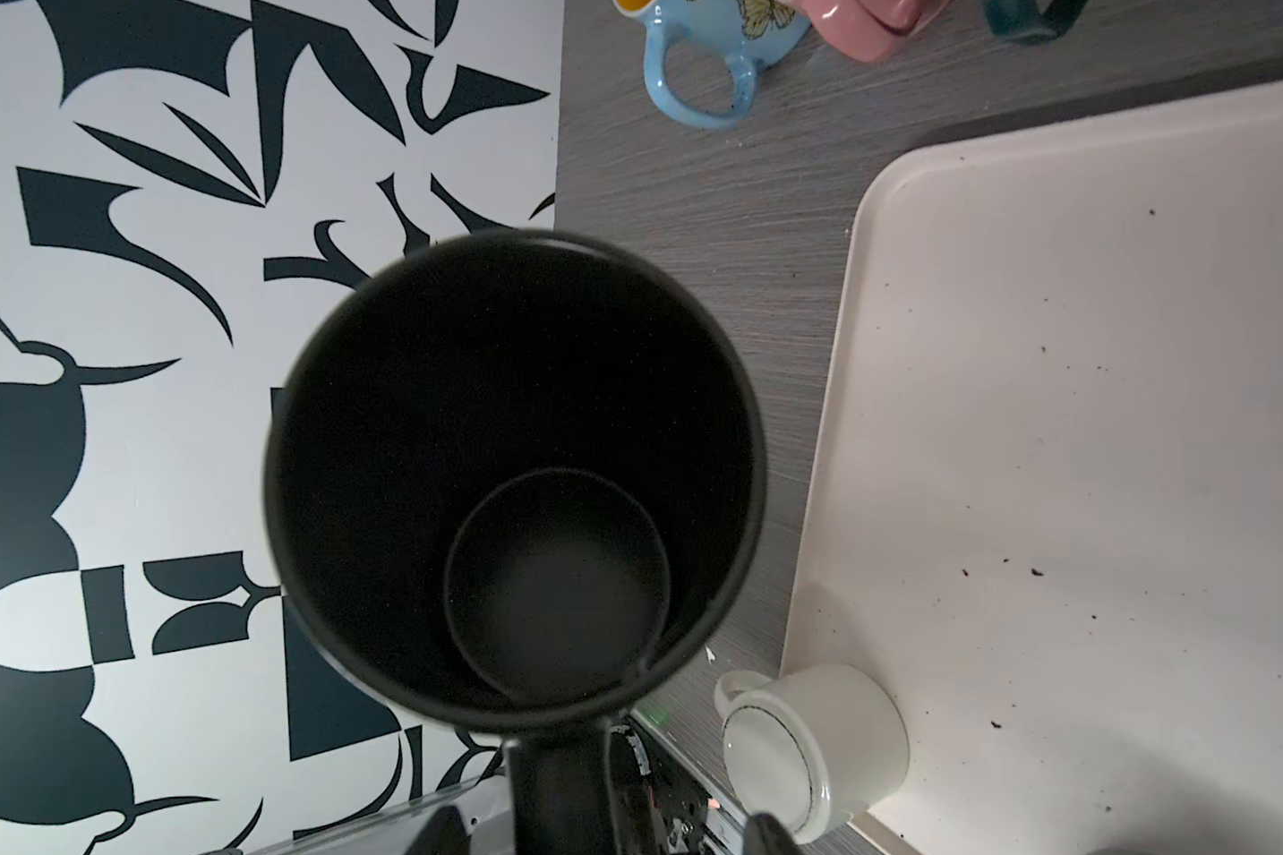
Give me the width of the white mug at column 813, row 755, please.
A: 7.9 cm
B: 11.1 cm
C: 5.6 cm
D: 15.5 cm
B
